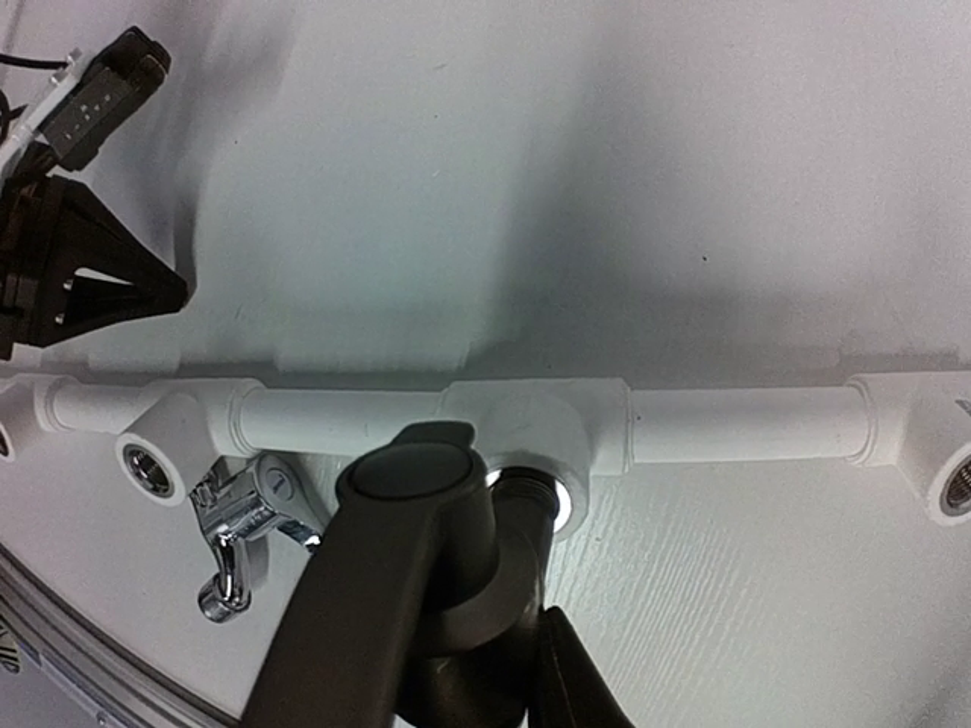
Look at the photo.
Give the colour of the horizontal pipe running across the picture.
White

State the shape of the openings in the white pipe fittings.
Round

how far ahead along the gripper direction is the spot at (525,510)
Answer in centimeters.
2.8

how far do the fingers have to go forward to get to the spare faucet at (240,534)
Answer in centimeters.
9.2

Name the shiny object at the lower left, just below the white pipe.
A chrome faucet

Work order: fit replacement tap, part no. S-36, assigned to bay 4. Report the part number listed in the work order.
S-36

